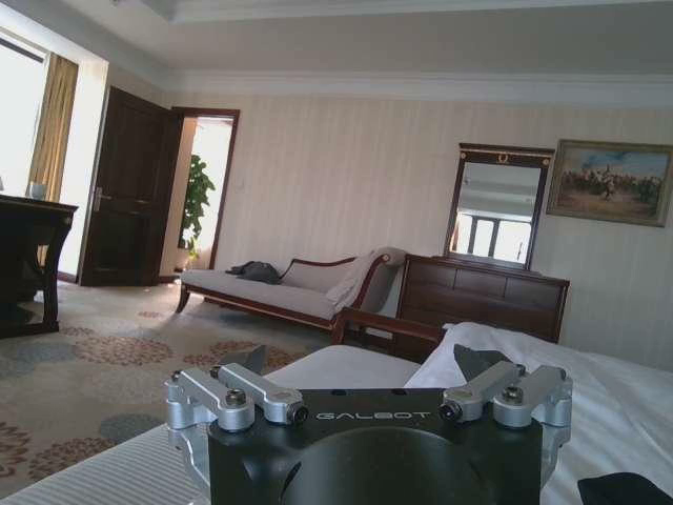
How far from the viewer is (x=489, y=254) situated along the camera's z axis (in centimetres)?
348.6

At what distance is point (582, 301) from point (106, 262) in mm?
4484

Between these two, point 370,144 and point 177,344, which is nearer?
point 177,344

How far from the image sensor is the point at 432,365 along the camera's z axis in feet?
3.525

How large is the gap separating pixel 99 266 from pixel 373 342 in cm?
291.2

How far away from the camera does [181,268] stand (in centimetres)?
539.1

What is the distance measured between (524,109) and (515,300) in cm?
163.8

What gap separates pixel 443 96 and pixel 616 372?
10.094 ft

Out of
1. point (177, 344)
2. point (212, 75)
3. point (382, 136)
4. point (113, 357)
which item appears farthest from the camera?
point (212, 75)

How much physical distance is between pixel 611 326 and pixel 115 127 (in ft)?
15.811

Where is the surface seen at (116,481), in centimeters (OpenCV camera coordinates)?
(-33.8, 33.8, 62.5)

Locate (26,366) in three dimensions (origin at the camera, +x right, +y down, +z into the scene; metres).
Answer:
(-1.541, 0.534, 2.034)

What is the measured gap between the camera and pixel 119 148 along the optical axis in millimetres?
4213

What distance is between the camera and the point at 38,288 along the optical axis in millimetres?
3040

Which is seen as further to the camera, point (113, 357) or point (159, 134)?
point (159, 134)

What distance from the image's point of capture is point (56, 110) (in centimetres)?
431.2

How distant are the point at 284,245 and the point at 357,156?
3.716ft

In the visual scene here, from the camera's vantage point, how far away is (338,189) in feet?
13.156

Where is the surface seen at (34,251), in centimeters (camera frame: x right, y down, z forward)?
(-210.4, -4.5, 284.2)

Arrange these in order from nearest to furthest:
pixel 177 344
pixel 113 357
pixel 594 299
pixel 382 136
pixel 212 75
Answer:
pixel 113 357 < pixel 177 344 < pixel 594 299 < pixel 382 136 < pixel 212 75

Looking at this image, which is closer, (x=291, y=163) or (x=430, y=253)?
(x=430, y=253)

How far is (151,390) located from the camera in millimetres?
2006

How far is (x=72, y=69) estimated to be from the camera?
4295mm
